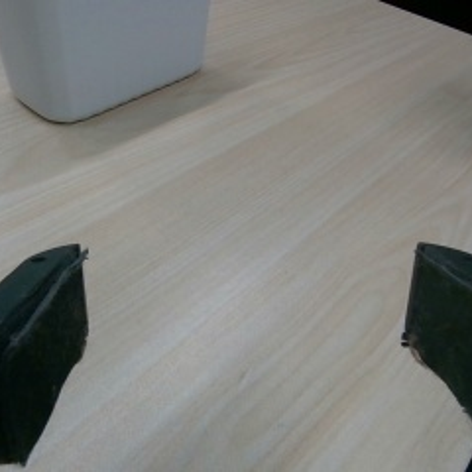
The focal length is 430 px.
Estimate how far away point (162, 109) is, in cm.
30.4
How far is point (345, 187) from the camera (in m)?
0.266
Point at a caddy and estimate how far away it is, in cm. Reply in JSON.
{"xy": [103, 50], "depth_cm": 25.6}
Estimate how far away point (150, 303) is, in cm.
19.1
